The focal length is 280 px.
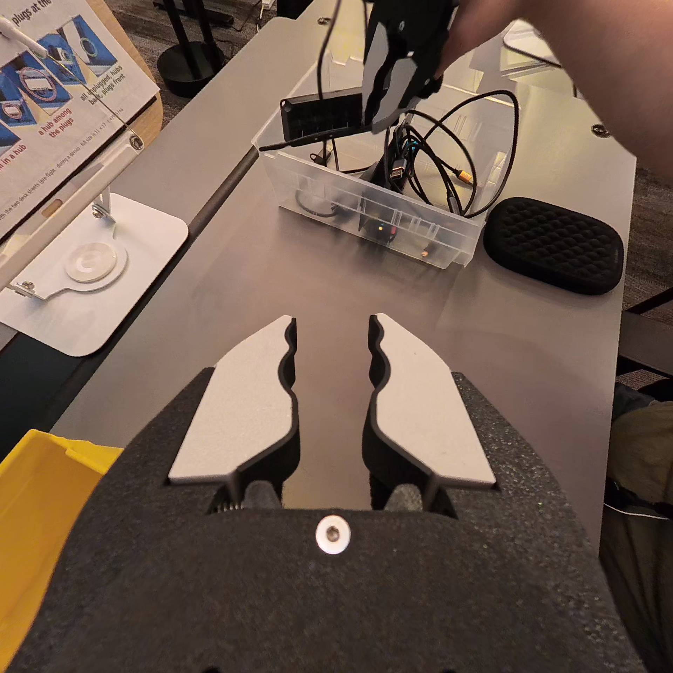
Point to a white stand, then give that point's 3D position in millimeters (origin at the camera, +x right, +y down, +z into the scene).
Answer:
(91, 269), at (-321, -87, 369)

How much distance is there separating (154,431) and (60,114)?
32.4 cm

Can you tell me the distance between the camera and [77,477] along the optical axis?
0.262 m

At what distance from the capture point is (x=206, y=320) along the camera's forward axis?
14.20 inches

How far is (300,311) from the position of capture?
0.369 meters

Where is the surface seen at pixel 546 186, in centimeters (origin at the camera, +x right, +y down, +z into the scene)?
(33.9, -24.2, 45.5)

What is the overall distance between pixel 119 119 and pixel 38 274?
24.6cm

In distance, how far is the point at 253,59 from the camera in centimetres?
55.7

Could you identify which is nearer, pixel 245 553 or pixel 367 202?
pixel 245 553

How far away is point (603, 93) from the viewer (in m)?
0.265

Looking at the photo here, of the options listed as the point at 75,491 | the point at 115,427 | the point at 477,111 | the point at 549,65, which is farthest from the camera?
the point at 549,65

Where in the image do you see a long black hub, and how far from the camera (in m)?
[320,112], 0.351 m

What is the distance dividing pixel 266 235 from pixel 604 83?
1.275 feet

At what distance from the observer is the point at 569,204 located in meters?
0.443

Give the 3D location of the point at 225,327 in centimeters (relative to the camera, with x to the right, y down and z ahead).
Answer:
(-14.0, -1.2, 35.9)

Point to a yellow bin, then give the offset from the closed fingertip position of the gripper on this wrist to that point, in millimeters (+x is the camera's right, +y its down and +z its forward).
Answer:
[40,510], offset (-252, 157, 97)

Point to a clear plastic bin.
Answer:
(400, 222)

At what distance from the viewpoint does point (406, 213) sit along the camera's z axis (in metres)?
0.328

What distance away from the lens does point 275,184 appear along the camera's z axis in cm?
38.4

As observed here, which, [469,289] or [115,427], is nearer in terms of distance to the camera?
[115,427]

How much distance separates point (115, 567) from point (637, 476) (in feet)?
1.726
